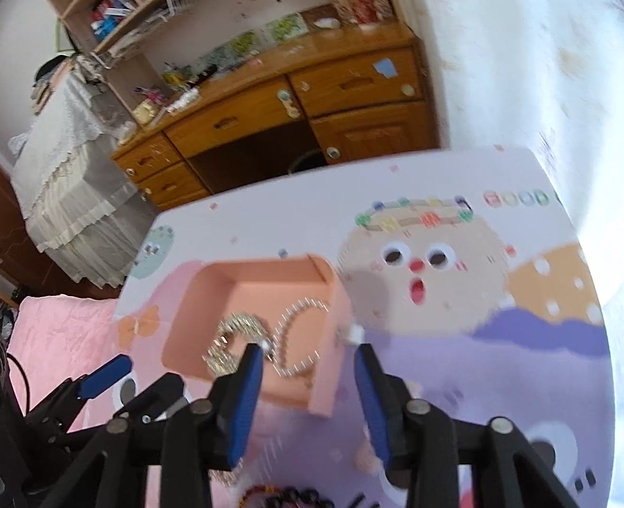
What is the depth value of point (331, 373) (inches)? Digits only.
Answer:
8.4
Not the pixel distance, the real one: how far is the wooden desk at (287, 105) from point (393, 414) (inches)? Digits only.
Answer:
32.4
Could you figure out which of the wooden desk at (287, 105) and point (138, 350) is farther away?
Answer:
wooden desk at (287, 105)
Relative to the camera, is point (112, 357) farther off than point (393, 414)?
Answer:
Yes
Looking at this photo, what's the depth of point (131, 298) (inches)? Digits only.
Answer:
16.4
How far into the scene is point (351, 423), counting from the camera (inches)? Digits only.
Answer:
8.0
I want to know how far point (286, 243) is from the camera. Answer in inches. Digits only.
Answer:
13.7
